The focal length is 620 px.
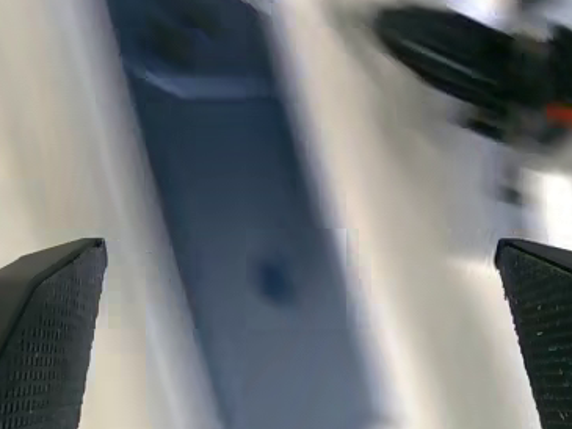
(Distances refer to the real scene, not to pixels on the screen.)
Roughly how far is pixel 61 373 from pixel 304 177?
0.17 meters

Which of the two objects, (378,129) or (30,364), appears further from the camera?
(378,129)

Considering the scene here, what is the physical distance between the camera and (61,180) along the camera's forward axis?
0.16m

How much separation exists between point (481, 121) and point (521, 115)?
21mm

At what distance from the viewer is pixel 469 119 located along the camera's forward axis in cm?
30.1

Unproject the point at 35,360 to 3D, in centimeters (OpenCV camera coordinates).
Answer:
(-2.9, 1.7, 7.0)

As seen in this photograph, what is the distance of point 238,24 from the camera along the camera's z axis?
22.3 cm

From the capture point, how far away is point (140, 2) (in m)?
0.19

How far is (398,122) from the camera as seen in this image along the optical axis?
0.33 meters

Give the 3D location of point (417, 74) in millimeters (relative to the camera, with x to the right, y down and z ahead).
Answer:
(60, -64, 285)

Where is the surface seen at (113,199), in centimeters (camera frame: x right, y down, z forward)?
(-4.8, -0.4, 16.8)

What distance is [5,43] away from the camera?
0.16 metres

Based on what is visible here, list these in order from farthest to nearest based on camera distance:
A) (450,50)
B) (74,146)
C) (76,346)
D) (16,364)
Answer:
1. (450,50)
2. (74,146)
3. (76,346)
4. (16,364)

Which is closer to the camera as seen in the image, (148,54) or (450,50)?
(148,54)

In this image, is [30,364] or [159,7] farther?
[159,7]

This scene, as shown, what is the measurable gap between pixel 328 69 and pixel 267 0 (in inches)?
1.91

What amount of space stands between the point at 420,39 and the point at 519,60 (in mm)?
44

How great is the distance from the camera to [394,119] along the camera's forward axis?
331 millimetres

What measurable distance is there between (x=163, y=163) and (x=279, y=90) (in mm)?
76

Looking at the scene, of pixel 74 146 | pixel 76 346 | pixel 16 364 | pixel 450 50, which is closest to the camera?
pixel 16 364

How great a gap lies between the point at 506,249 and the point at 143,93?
0.12 metres

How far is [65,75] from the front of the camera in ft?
0.54

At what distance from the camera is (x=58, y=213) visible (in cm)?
15.6
